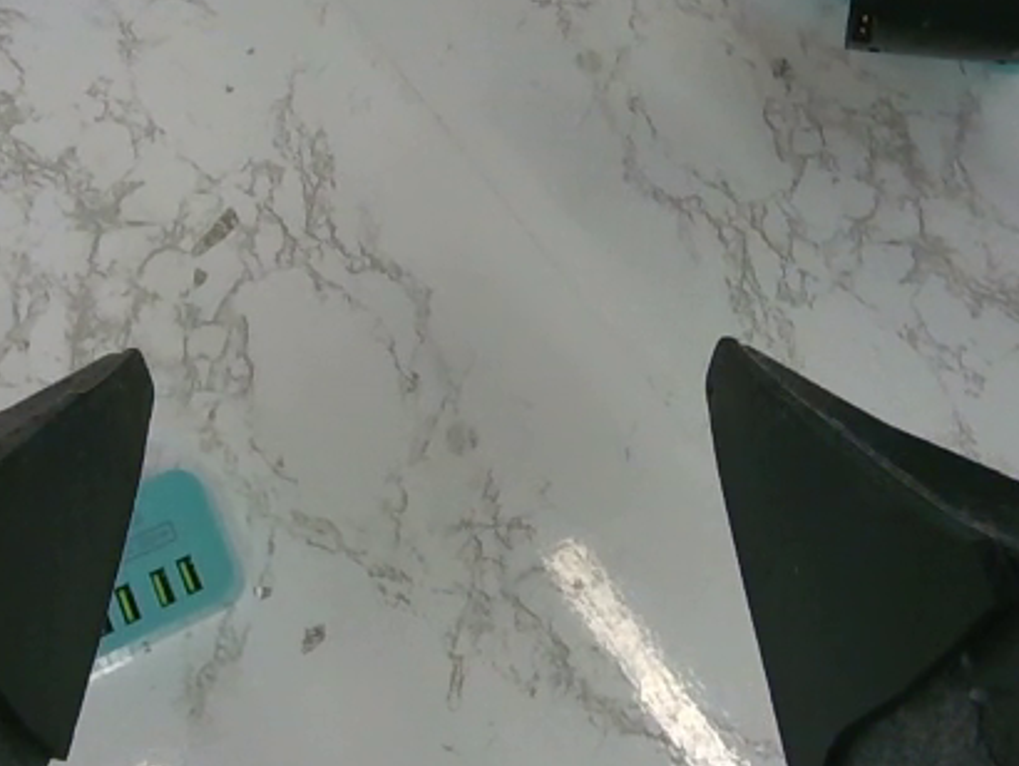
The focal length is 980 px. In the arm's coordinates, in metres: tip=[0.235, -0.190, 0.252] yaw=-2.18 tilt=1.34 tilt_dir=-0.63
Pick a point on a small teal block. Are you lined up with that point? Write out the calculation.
Small teal block: at (177, 570)
Going straight down, the gripper lands at: (380, 588)
Gap right in the picture ≈ -0.069 m
Gap up in the picture ≈ 0.001 m
Picture right, in the arm's axes = (cos(yaw), sin(yaw)) = (cos(-2.18), sin(-2.18)) = (-0.572, -0.820)
Picture up, in the arm's axes = (-sin(yaw), cos(yaw)) = (0.820, -0.572)
Move = gap right × picture right + gap up × picture up = -0.069 × (-0.572, -0.820) + 0.001 × (0.820, -0.572) = (0.040, 0.056) m
New position = tip + move = (0.235, -0.190) + (0.040, 0.056) = (0.275, -0.134) m
Length of the move = √(0.040² + 0.056²) = 0.069 m
Lined up (within 0.02 m)? 0.069 ≥ 0.02, so no
